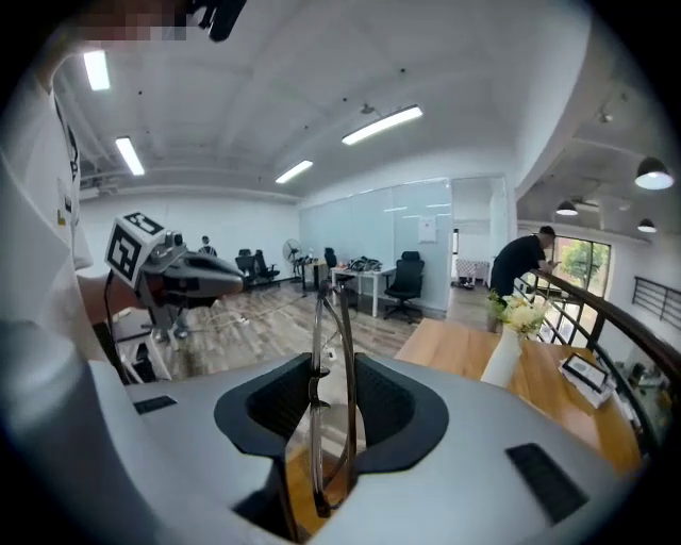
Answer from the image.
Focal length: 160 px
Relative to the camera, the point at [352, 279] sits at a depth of 4.02 m.
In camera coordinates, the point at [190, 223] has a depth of 3.20 m.
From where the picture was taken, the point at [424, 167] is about 2.51 m away.
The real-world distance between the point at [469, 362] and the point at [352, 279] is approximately 3.52 m.
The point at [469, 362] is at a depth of 0.51 m.
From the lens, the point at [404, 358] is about 0.61 m away.
